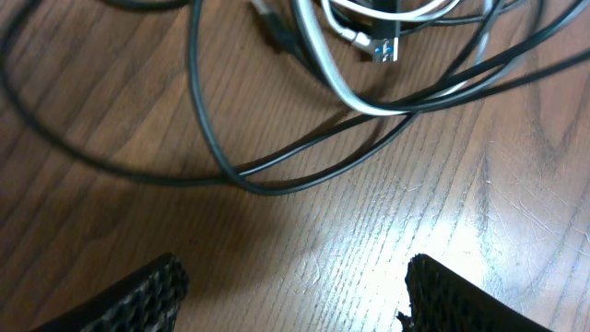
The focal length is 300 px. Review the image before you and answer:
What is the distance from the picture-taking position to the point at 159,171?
6.13 inches

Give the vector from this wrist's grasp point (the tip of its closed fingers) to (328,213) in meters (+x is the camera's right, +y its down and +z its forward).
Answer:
(0.019, -0.007, 0.071)

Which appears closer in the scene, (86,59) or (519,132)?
(86,59)

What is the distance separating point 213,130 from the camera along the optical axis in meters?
0.162

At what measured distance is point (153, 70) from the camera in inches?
6.29

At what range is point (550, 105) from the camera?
0.196m

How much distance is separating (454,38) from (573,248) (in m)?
0.154

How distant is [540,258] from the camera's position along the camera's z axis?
0.184 m

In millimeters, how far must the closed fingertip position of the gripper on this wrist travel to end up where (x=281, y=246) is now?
67

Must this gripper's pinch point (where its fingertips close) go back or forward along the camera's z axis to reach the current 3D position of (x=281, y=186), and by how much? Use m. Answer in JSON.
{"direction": "forward", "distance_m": 0.068}

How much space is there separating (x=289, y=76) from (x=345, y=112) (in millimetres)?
38

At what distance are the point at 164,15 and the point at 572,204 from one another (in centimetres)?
27.5

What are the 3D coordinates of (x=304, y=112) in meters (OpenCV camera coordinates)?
(0.004, -0.031, 0.170)

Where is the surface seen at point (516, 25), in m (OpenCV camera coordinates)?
(0.147, -0.094, 0.198)

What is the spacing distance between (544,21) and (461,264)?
6.83 inches

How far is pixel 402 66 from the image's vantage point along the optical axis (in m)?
0.182

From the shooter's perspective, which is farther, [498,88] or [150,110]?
[498,88]

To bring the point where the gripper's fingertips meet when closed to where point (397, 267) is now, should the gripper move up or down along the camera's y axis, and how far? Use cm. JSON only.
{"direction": "down", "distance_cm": 2.4}

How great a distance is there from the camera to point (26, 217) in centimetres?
14.4

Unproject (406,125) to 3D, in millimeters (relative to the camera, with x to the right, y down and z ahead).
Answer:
(65, -24, 177)

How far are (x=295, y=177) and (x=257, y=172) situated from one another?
0.021 m

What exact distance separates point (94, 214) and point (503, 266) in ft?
0.763

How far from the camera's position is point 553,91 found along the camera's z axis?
19.7 cm

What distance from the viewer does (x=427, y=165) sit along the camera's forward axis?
17.9 centimetres

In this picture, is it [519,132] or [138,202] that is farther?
[519,132]
